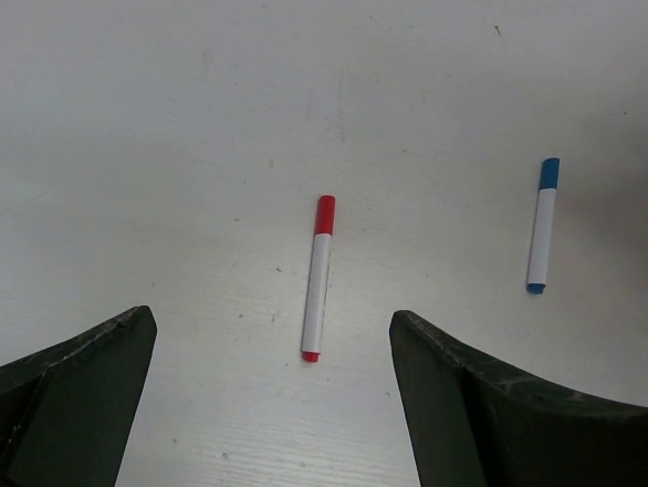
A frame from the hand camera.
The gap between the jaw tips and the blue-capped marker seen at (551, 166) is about 0.347 m.
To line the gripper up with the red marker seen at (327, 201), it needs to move 0.036 m to the right.
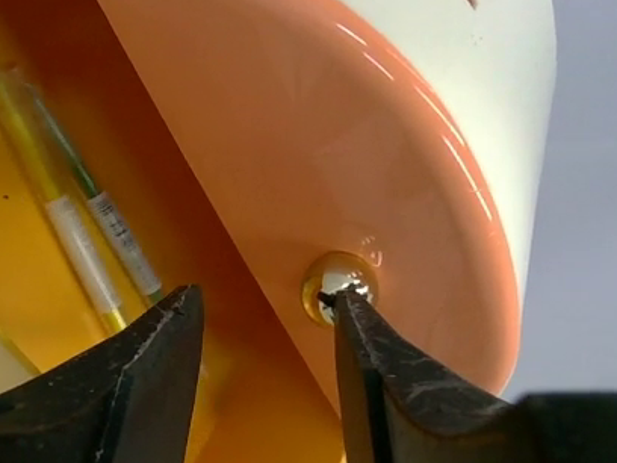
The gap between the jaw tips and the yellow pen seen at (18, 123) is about 0.123 m.
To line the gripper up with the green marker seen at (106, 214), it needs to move 0.068 m to the left.
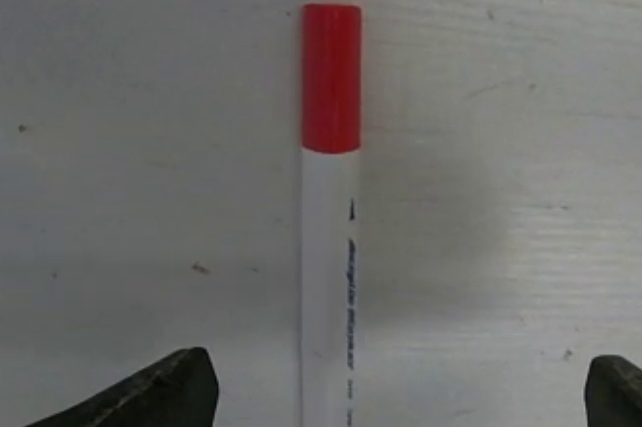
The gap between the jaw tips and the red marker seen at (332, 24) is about 0.073 m.
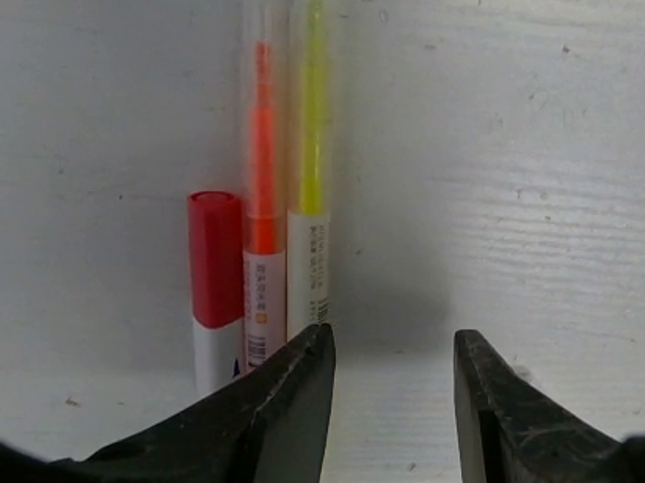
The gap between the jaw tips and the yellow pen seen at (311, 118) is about 0.055 m.
